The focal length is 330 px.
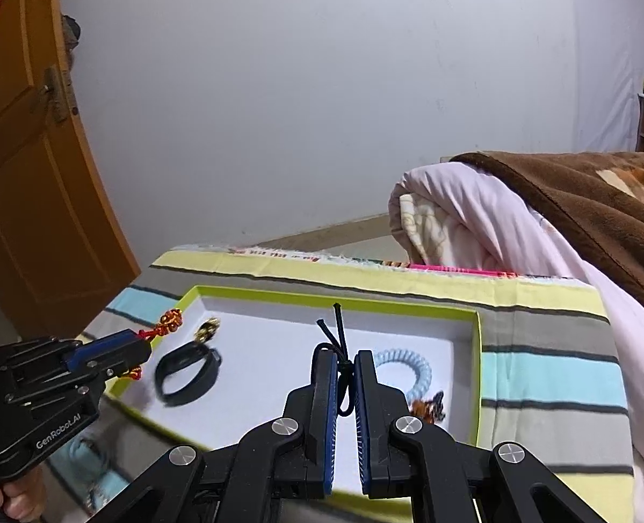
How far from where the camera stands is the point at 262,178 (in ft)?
4.016

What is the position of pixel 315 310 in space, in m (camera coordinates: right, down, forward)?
(-0.006, 0.044, 0.292)

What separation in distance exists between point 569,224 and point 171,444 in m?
0.558

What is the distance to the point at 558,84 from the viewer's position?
3.537 feet

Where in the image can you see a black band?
(186, 374)

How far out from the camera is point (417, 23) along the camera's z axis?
0.944 meters

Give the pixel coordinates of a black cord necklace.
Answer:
(339, 342)

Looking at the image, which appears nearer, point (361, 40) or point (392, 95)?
point (361, 40)

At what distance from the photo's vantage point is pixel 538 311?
0.252m

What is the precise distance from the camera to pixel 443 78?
3.514 ft

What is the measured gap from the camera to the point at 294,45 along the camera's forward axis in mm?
964

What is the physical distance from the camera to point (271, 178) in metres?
1.227

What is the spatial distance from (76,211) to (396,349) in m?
1.063

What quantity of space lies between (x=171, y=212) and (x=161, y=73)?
558mm

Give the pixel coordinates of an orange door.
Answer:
[6,149]

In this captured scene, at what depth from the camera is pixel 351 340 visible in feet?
0.912

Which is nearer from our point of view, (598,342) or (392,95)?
(598,342)

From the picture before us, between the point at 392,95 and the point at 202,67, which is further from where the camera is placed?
the point at 392,95

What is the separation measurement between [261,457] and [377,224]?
1340 millimetres

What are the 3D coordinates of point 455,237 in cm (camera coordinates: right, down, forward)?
(21.7, -4.1, 51.1)
